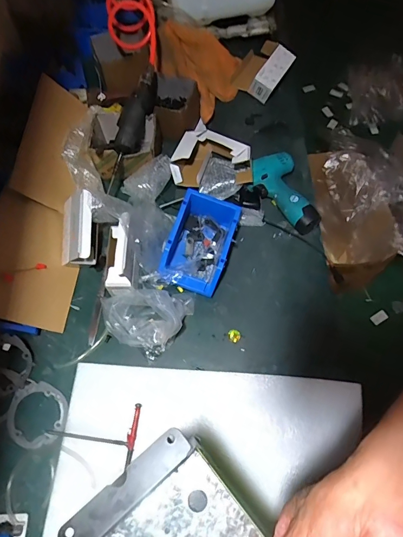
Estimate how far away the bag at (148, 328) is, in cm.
66.5
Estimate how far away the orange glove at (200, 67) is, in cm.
88.3
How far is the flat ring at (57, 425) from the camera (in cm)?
64.7
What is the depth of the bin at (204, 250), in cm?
72.7
